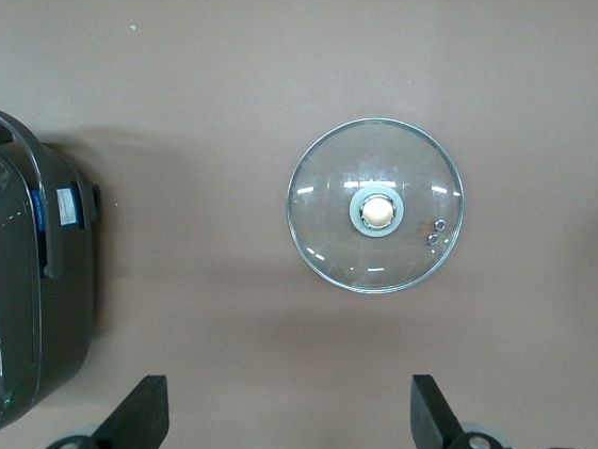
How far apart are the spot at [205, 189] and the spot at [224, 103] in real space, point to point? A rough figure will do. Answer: Just about 12 cm.
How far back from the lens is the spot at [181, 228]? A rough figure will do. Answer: I'd estimate 60 cm.
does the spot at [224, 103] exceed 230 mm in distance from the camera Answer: Yes.
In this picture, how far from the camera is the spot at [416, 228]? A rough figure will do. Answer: Estimated at 56 cm.
